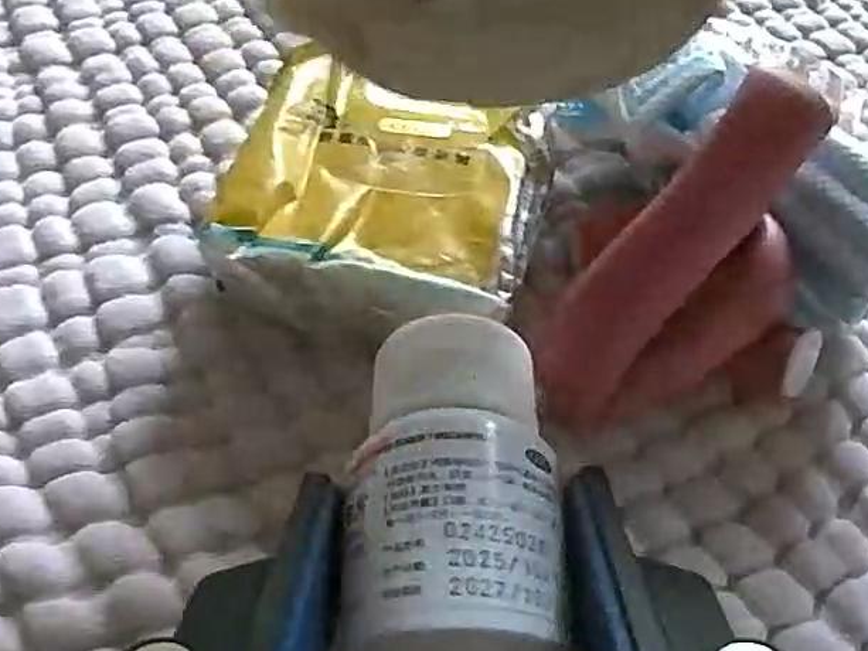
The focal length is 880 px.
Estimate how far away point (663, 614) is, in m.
0.080
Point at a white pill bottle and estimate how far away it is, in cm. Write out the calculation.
Position in the image: (456, 508)
Edges: (345, 525), (561, 511)
Size in the image = sqrt((561 - 345)^2 + (525 - 511)^2) = 216 px
Actual size: about 2.5 cm
Depth = focal length * actual size / size in the image = 880 * 2.5 / 216 = 10.2 cm
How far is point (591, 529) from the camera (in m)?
0.092
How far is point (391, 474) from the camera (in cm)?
10.1
